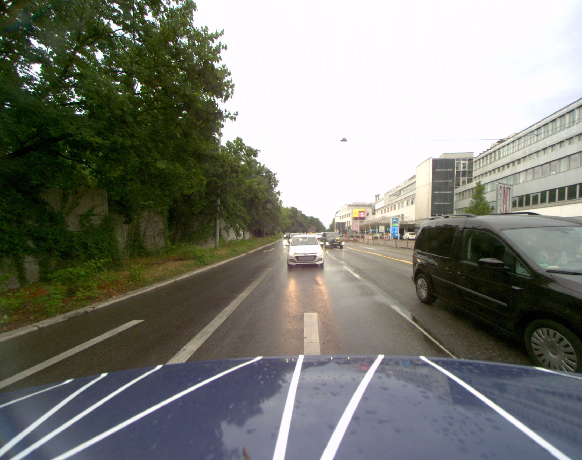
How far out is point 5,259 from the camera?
23.0ft

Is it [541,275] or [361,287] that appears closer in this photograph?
[541,275]

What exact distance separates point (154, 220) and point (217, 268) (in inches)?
189

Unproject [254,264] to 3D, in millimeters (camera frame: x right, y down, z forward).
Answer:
(-1991, 1947, 13191)

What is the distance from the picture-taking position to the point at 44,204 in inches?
318

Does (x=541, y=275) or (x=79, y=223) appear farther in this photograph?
(x=79, y=223)

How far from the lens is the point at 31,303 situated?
5.93 m

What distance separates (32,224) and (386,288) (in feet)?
36.3

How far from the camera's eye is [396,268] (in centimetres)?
1012

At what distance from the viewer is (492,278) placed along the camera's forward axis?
2.71 meters

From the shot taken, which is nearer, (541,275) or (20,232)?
(541,275)

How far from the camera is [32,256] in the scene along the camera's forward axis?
767 cm

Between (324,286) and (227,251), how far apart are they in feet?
41.5

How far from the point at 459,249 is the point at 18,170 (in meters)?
10.4

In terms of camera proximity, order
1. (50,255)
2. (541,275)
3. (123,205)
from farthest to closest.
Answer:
(123,205) → (50,255) → (541,275)

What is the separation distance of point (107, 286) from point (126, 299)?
1.56m

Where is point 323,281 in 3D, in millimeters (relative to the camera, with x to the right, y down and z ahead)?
(1145, 1780, 7998)

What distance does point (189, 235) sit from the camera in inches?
730

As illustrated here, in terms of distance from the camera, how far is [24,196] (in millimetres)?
7221

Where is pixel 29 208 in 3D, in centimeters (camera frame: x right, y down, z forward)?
(-786, -63, 755)

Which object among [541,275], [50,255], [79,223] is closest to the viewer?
[541,275]

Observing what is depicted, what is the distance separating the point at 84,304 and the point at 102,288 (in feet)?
5.17

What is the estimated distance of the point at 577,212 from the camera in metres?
24.3
